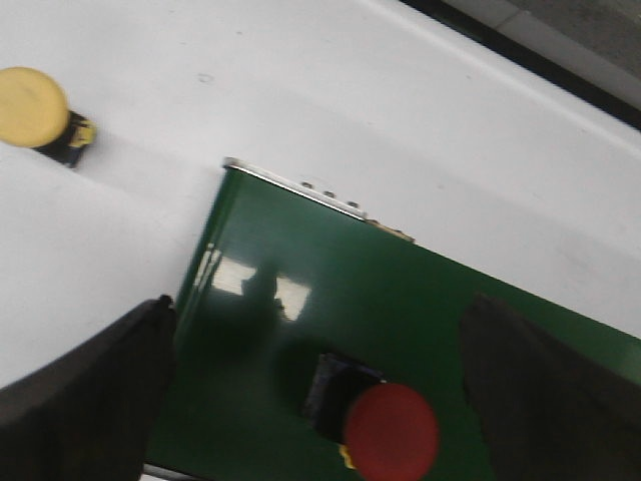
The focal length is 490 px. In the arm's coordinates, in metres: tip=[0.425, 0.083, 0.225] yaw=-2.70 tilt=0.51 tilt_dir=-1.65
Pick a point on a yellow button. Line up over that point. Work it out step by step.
Yellow button: at (34, 110)
Where the gripper would land: (236, 303)
Offset right in the picture ≈ -0.098 m
Offset up in the picture ≈ 0.088 m
Picture right, in the arm's axes = (cos(yaw), sin(yaw)) = (cos(-2.70), sin(-2.70)) = (-0.904, -0.427)
Picture up, in the arm's axes = (-sin(yaw), cos(yaw)) = (0.427, -0.904)
Move = offset right × picture right + offset up × picture up = -0.098 × (-0.904, -0.427) + 0.088 × (0.427, -0.904) = (0.126, -0.038) m
Target = tip + move = (0.425, 0.083) + (0.126, -0.038) = (0.551, 0.045) m
Length of the move = √(0.126² + (-0.038)²) = 0.132 m
Lined up before moving (within 0.02 m)? 0.132 ≥ 0.02, so no
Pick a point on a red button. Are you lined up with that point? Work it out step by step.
Red button: at (391, 426)
Where the gripper would land: (236, 303)
Offset right in the picture ≈ 0.038 m
Offset up in the picture ≈ -0.030 m
Picture right, in the arm's axes = (cos(yaw), sin(yaw)) = (cos(-2.70), sin(-2.70)) = (-0.904, -0.427)
Picture up, in the arm's axes = (-sin(yaw), cos(yaw)) = (0.427, -0.904)
Move = offset right × picture right + offset up × picture up = 0.038 × (-0.904, -0.427) + (-0.030) × (0.427, -0.904) = (-0.047, 0.011) m
Target = tip + move = (0.425, 0.083) + (-0.047, 0.011) = (0.378, 0.094) m
Length of the move = √((-0.047)² + 0.011²) = 0.048 m
Lined up (within 0.02 m)? 0.048 ≥ 0.02, so no
